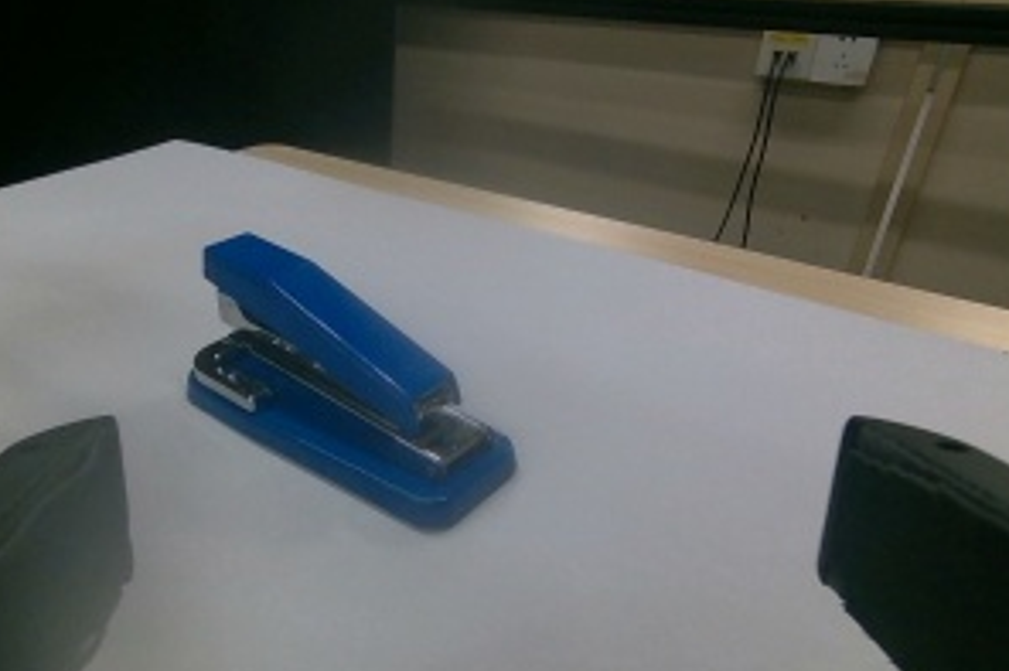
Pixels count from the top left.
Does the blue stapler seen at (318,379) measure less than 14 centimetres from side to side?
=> yes
